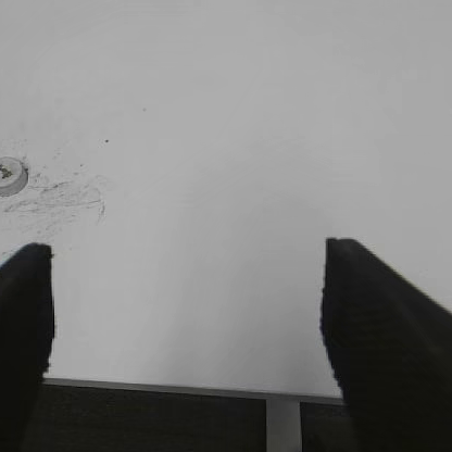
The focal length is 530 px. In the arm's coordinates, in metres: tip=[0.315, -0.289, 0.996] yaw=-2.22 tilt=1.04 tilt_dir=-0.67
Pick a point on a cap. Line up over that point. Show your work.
Cap: at (7, 176)
Where the gripper would land: (168, 444)
Offset right in the picture ≈ -0.124 m
Offset up in the picture ≈ 0.181 m
Picture right, in the arm's axes = (cos(yaw), sin(yaw)) = (cos(-2.22), sin(-2.22)) = (-0.605, -0.797)
Picture up, in the arm's axes = (-sin(yaw), cos(yaw)) = (0.797, -0.605)
Move = offset right × picture right + offset up × picture up = -0.124 × (-0.605, -0.797) + 0.181 × (0.797, -0.605) = (0.219, -0.011) m
Target = tip + move = (0.315, -0.289) + (0.219, -0.011) = (0.534, -0.300) m
Length of the move = √(0.219² + (-0.011)²) = 0.219 m
Lined up to begin with (within 0.02 m)? 0.219 ≥ 0.02, so no
